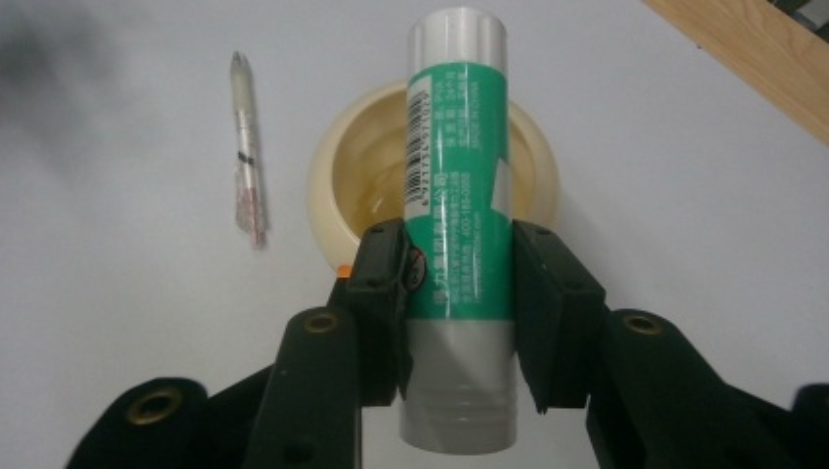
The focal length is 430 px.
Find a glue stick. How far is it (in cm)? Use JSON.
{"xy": [458, 405], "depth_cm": 8.8}
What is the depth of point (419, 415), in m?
0.09
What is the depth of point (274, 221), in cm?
26.4
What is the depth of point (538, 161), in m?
0.17
